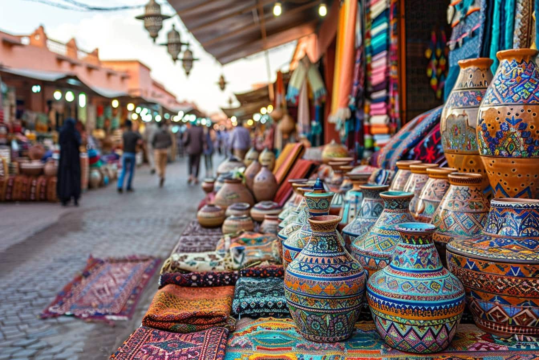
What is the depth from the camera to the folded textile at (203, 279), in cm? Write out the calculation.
Edge pixels: (159, 280), (237, 279)
Real size across the view ≈ 38.8 cm
Apparent size = sqrt((237 - 159)^2 + (280 - 279)^2) = 78 px
Focal length ≈ 470 px
Distance from the camera = focal length * real size / apparent size = 470 * 38.8 / 78 = 233.8 cm
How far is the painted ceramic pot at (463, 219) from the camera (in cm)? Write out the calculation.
Edge pixels: (479, 174), (445, 266)
Real size across the view ≈ 39.2 cm
Apparent size = sqrt((479 - 445)^2 + (266 - 174)^2) = 98 px
Distance from the camera = focal length * real size / apparent size = 470 * 39.2 / 98 = 188.0 cm
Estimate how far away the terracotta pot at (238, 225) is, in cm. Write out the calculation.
Edge pixels: (221, 226), (254, 224)
Real size across the view ≈ 26.0 cm
Apparent size = sqrt((254 - 221)^2 + (226 - 224)^2) = 33 px
Distance from the camera = focal length * real size / apparent size = 470 * 26.0 / 33 = 370.3 cm
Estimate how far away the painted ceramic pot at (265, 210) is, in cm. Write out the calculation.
Edge pixels: (250, 216), (278, 204)
Real size across the view ≈ 25.4 cm
Apparent size = sqrt((278 - 250)^2 + (216 - 204)^2) = 30 px
Distance from the camera = focal length * real size / apparent size = 470 * 25.4 / 30 = 397.9 cm
